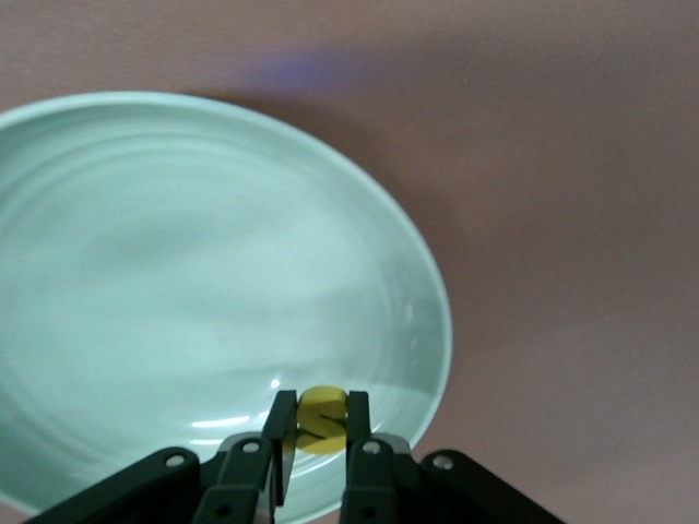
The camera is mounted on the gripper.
in the picture how much farther away pixel (516,478) is than pixel (58,37)
a. 11.1 cm b. 2.5 cm c. 5.3 cm d. 23.1 cm
a
Of pixel (495,466) and pixel (436,204), which sits deeper in the scene?
a. pixel (436,204) b. pixel (495,466)
b
what is distance of pixel (591,102) to the camera
a. 34.0 cm b. 51.3 cm c. 14.9 cm d. 22.5 cm
c
In this picture, how far from the camera is pixel (356,48)?
a. 13.5 cm b. 57.9 cm c. 27.9 cm
a
How far off is pixel (319,180) from whoever took this picture?
a. 6.4 cm b. 14.0 cm c. 30.6 cm
b
